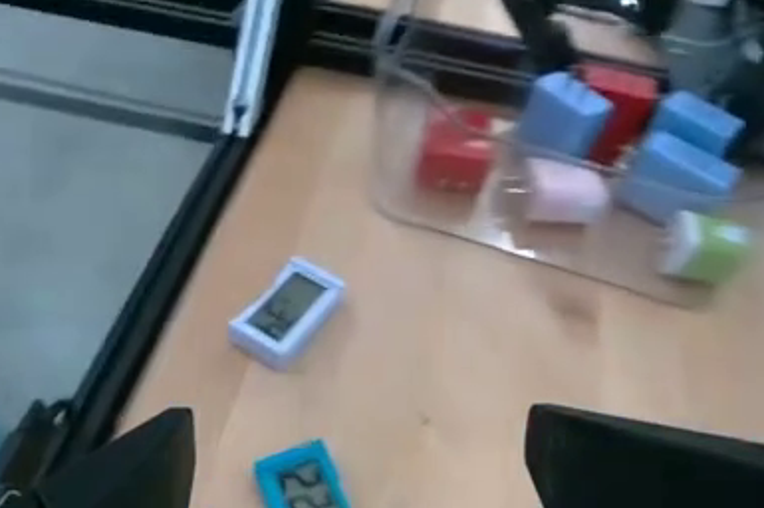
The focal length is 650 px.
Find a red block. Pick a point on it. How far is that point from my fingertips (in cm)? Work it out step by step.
Where the fingertips would meet: at (371, 437), depth: about 10.9 cm
Red block: at (632, 90), depth: about 42.2 cm
Forward = object depth - fingertip depth = 42.2 - 10.9 = 31.3 cm
Right of the fingertips: about 20.2 cm
Down from the fingertips: about -17.5 cm
Total distance = sqrt(forward^2 + right^2 + down^2) = sqrt(31.3^2 + 20.2^2 + (-17.5)^2) = 41.2 cm
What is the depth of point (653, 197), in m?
0.420
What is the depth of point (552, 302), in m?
0.383
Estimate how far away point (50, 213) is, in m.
1.506
